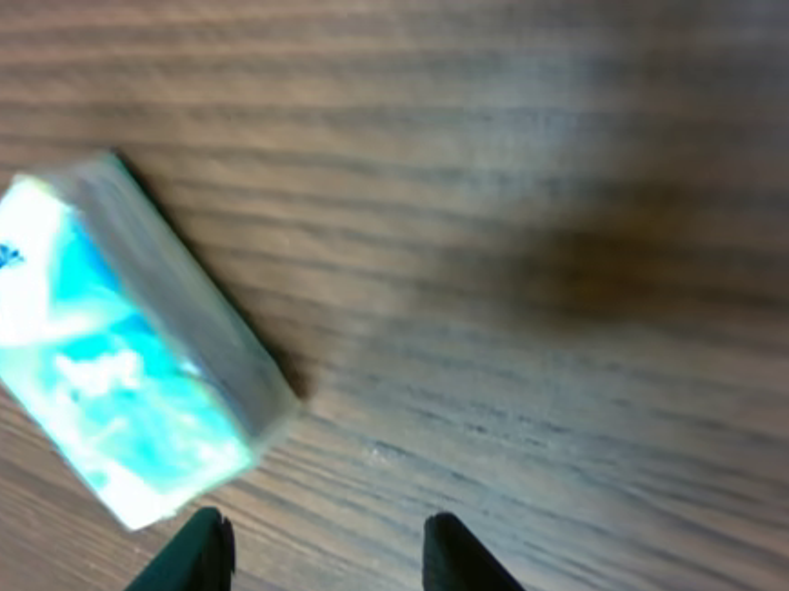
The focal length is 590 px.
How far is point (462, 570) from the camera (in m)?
0.072
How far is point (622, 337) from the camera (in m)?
0.107
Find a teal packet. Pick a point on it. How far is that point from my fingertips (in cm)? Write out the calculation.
Where the fingertips would meet: at (340, 541), depth ≈ 9.5 cm
Teal packet: at (106, 330), depth ≈ 11.6 cm
Forward = object depth − fingertip depth = 11.6 − 9.5 = 2.1 cm
Right of the fingertips ≈ -4.6 cm
Down from the fingertips ≈ -3.4 cm
Distance = √(forward² + right² + down²) = √(2.1² + (-4.6)² + (-3.4)²) = 6.1 cm
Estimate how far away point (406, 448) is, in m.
0.135
